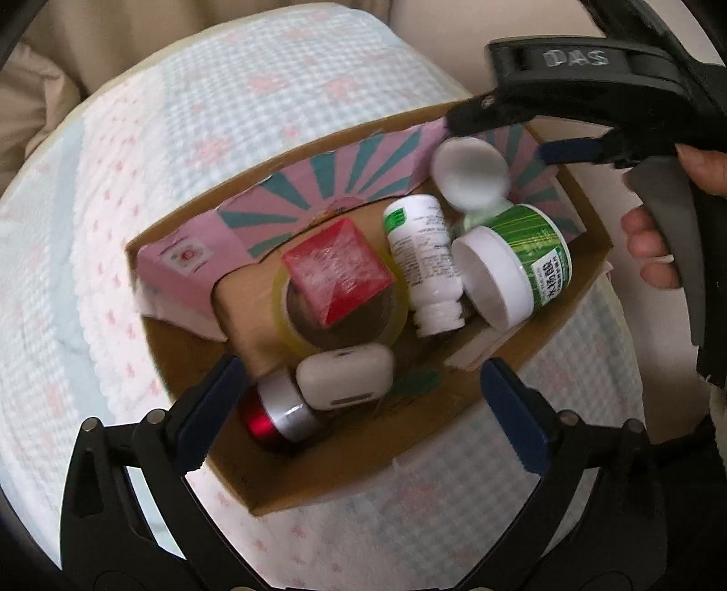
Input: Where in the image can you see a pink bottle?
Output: pink bottle not visible
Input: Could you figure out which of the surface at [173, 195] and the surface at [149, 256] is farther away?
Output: surface at [173, 195]
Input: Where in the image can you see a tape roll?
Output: [364, 327]
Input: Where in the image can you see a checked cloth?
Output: [205, 113]
